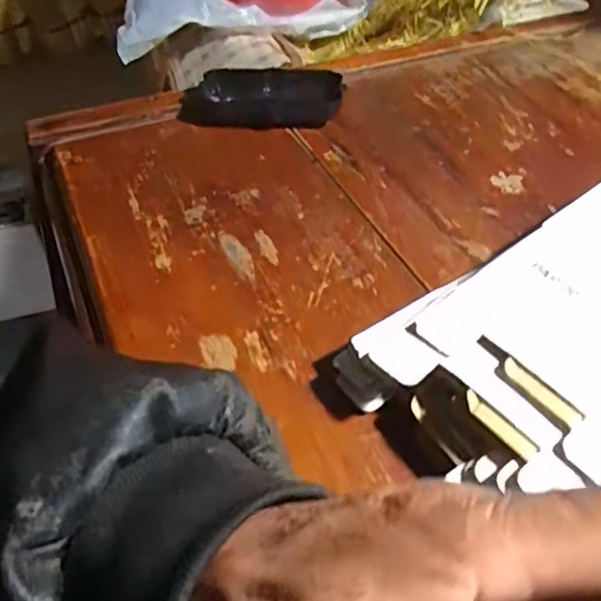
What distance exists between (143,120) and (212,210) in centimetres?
11.8

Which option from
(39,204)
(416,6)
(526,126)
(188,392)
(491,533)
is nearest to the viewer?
(491,533)

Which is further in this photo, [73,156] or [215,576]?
[73,156]

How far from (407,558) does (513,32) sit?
60.2 cm

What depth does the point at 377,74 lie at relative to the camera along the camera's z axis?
0.536 m

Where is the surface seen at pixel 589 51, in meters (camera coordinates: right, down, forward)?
(0.283, -0.244, 0.577)

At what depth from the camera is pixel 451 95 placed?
0.521 m

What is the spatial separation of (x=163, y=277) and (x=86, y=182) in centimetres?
11.6

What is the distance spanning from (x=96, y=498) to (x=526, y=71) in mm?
536

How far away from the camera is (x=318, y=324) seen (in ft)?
1.126

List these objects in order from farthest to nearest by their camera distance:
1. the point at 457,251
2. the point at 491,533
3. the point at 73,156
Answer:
the point at 73,156
the point at 457,251
the point at 491,533

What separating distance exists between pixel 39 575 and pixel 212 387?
0.073 metres

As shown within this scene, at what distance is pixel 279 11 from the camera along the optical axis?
60.9cm

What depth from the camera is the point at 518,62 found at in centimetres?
56.1

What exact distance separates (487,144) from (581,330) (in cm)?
22.7

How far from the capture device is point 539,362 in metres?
0.278

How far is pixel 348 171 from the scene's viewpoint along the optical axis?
44.3 centimetres

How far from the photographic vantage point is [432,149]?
0.462m

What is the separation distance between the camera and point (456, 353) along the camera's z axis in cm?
28.3

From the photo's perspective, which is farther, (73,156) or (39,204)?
(39,204)

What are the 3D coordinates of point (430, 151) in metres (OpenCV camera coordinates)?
(0.101, -0.116, 0.460)

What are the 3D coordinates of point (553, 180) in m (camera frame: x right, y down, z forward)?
(0.188, -0.089, 0.443)
